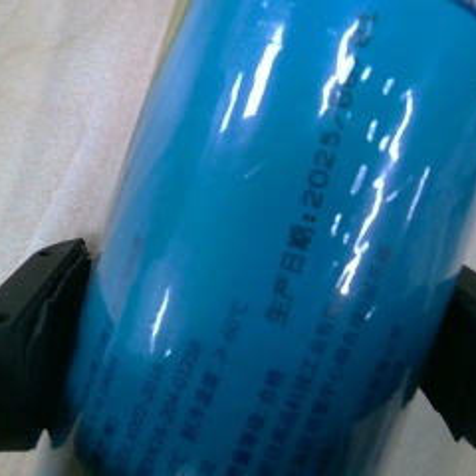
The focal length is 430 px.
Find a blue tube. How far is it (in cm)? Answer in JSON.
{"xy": [278, 262], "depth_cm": 5.7}
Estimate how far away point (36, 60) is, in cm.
9.8
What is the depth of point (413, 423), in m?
0.117
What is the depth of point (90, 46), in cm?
9.9
